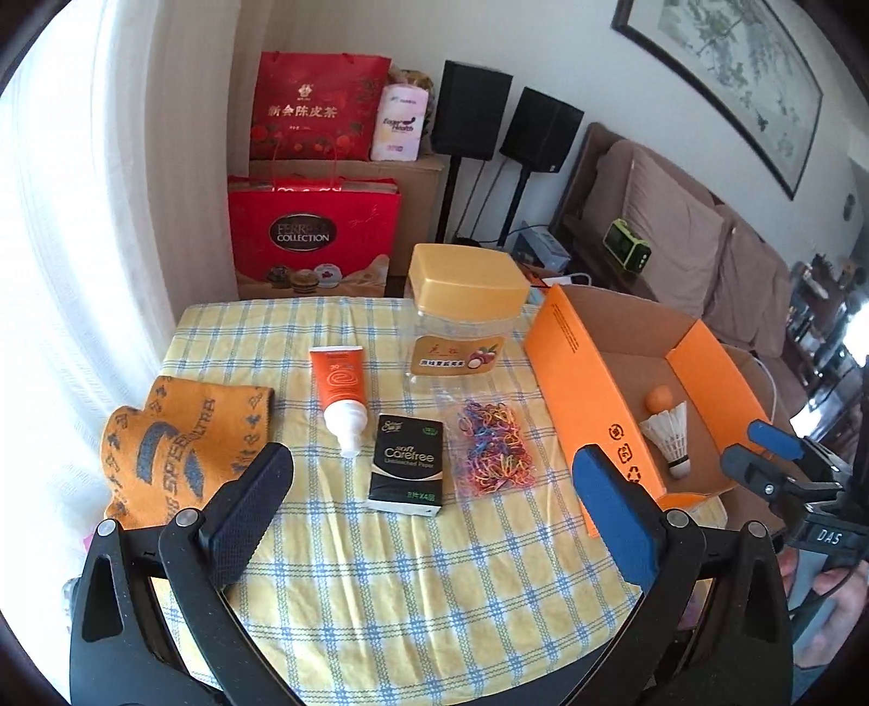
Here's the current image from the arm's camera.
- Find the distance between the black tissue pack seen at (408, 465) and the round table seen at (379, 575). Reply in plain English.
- The distance from the black tissue pack seen at (408, 465) to the round table seen at (379, 575) is 8.4 centimeters.
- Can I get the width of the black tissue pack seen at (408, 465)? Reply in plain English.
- The width of the black tissue pack seen at (408, 465) is 5.2 centimeters.
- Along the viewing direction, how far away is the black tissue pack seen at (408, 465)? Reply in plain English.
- The z-distance from the camera to the black tissue pack seen at (408, 465) is 23.1 centimeters.
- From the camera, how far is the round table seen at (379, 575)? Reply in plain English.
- The camera sees the round table seen at (379, 575) at a depth of 19.1 centimeters.
